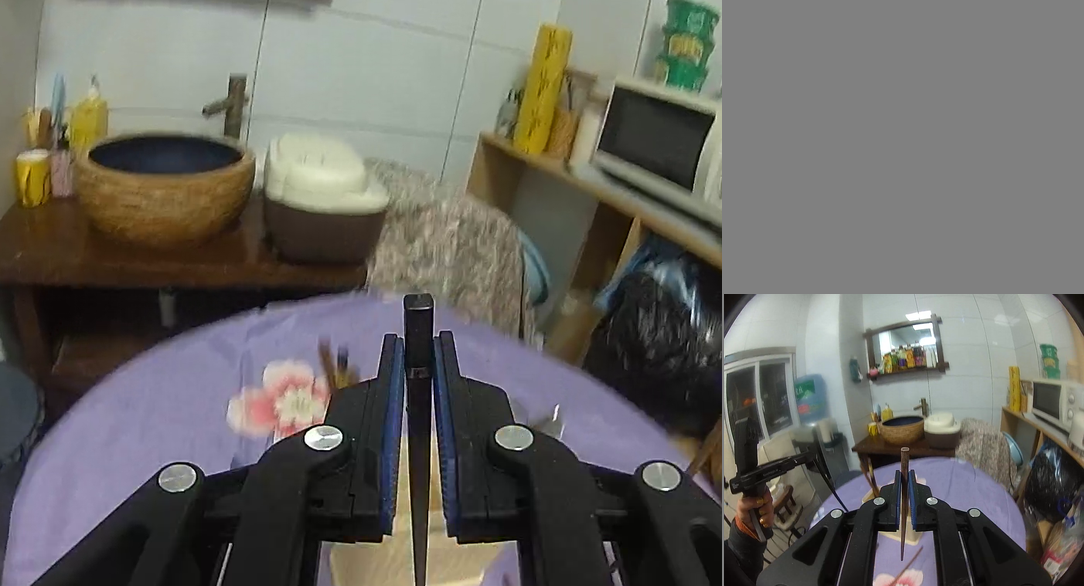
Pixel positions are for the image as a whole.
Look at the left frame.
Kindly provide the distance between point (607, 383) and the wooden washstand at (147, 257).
932 millimeters.
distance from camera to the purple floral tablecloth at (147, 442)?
455 millimeters.
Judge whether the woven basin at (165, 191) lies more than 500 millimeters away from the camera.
Yes.
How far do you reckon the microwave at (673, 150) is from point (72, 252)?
1236 millimeters.
